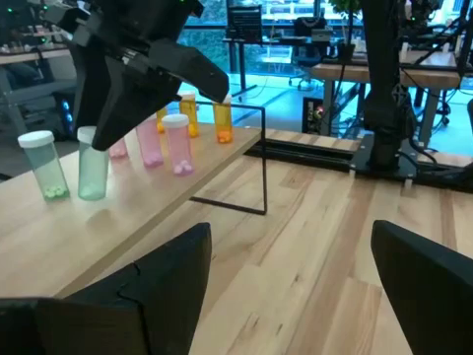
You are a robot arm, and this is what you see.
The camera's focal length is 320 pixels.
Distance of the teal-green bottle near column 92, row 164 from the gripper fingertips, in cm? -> 22.0 centimeters
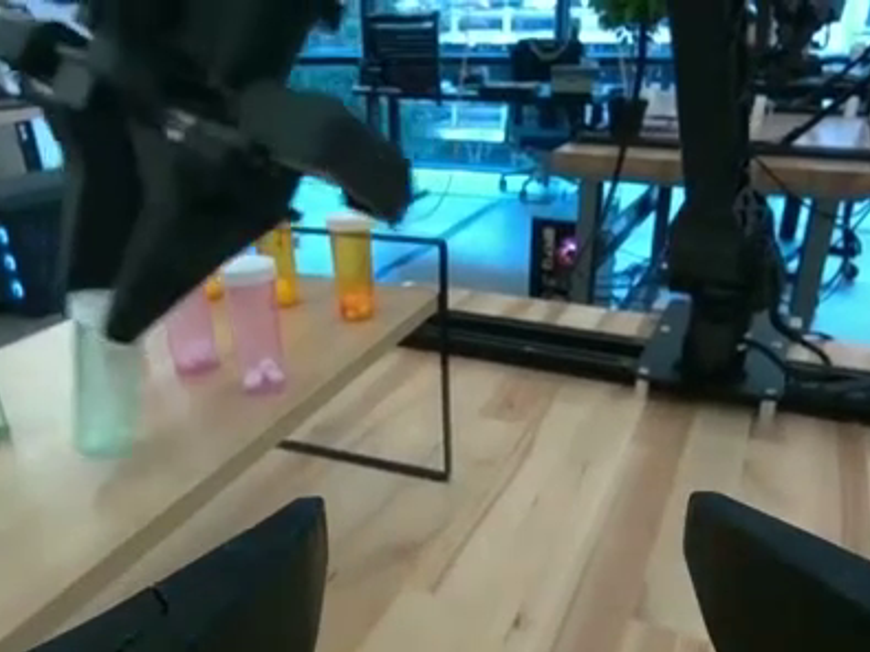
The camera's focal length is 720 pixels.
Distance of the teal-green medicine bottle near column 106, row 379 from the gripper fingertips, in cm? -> 21.0 centimeters
